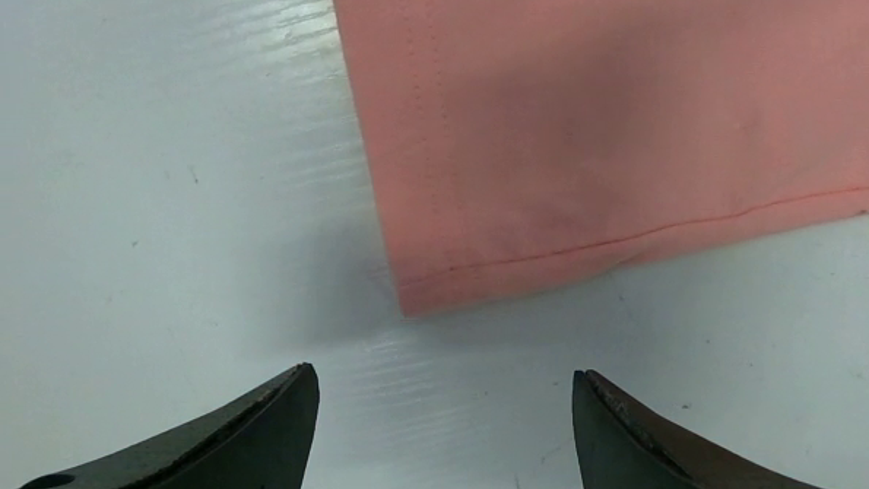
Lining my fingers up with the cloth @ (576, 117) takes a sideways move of 0.04 meters right.
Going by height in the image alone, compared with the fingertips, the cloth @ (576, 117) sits higher.
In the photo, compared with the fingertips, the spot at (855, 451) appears lower.
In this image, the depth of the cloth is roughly 0.16 meters.
